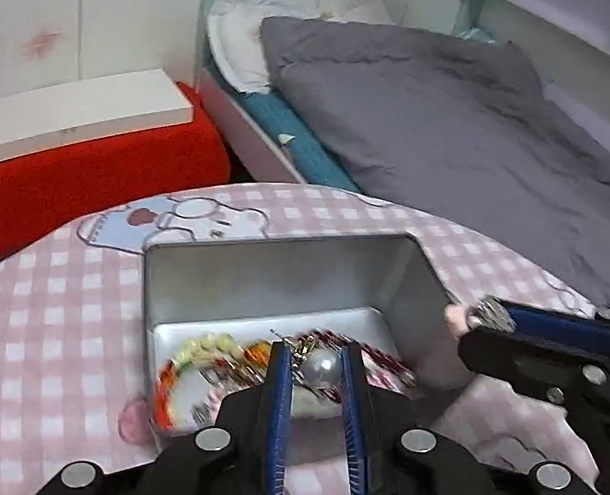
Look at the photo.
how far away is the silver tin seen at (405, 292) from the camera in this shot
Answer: 9.7 in
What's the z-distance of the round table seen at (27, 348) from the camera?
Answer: 8.3 in
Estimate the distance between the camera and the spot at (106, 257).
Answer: 10.6 in
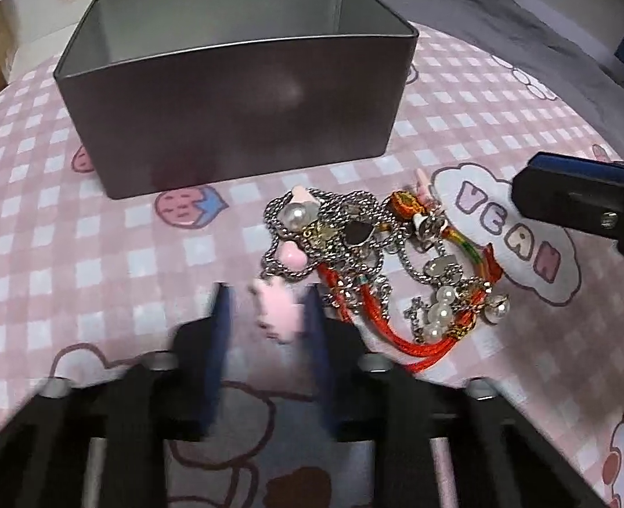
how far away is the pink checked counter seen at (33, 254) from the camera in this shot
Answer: 4.9 in
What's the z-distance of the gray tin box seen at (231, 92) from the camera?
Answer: 4.6 in
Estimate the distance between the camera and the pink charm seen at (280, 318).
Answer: 4.9 in
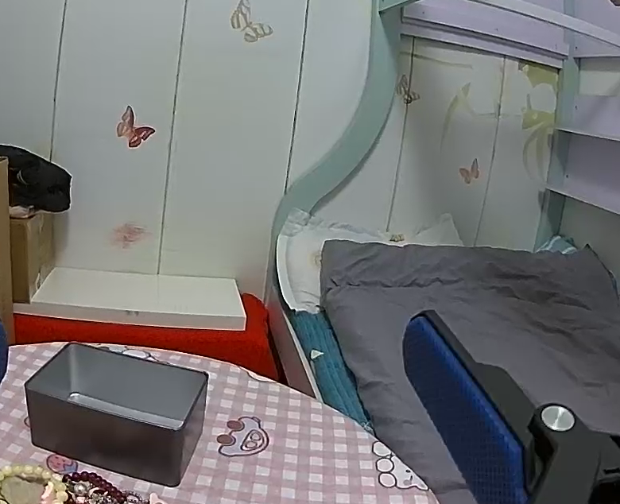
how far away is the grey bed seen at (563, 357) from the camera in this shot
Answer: 42.1 in
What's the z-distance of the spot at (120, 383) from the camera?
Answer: 17.7 in
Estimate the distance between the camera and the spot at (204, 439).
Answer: 17.5 in
